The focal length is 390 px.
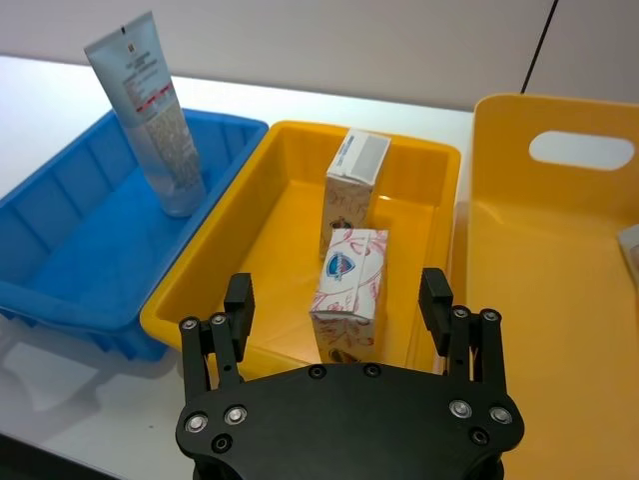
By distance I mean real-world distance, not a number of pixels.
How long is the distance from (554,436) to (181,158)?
1.128 feet

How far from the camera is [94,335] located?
28.1 cm

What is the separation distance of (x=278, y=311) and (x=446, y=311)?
0.188m

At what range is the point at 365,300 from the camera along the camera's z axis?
20.6 cm

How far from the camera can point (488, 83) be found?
0.469 m

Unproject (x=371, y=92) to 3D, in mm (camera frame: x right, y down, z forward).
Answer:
(67, -194, 522)

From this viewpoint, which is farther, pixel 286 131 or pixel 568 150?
pixel 568 150

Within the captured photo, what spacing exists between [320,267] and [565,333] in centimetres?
20.3

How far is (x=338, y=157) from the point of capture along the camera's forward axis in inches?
11.00

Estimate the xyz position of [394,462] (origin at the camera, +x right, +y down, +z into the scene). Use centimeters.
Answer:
(1.8, 5.4, 9.4)

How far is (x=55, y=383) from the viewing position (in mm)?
289

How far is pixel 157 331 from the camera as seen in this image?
23.7 cm

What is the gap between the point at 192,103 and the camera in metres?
0.533

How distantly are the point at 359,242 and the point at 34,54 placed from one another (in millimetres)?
698

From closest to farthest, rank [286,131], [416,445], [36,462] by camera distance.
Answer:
[416,445]
[36,462]
[286,131]

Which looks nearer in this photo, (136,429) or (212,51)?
(136,429)

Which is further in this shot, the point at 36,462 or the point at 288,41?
the point at 288,41

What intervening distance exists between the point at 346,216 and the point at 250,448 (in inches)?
8.31

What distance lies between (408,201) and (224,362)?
29.8cm

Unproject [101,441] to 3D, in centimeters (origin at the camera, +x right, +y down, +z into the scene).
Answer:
(-15.0, 13.8, 26.4)

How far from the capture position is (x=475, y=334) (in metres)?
0.149

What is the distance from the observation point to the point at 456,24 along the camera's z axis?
1.392ft

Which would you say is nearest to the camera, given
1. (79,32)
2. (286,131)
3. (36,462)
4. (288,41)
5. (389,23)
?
(36,462)
